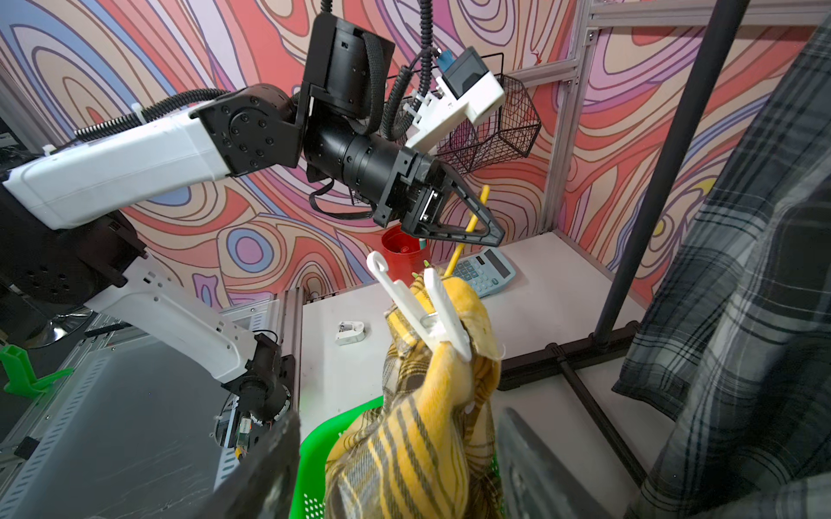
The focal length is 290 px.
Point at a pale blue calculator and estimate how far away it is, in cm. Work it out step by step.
Pixel: (486, 269)
Endpoints: (469, 256), (503, 288)
Size in the image = sqrt((503 - 469)^2 + (288 - 256)^2) = 47 px
True size ≈ 11.9 cm
Depth = focal length * true size / size in the image = 290 * 11.9 / 47 = 73.4 cm
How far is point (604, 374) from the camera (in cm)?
50.7
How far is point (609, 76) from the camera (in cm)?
59.2
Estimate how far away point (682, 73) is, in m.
0.477
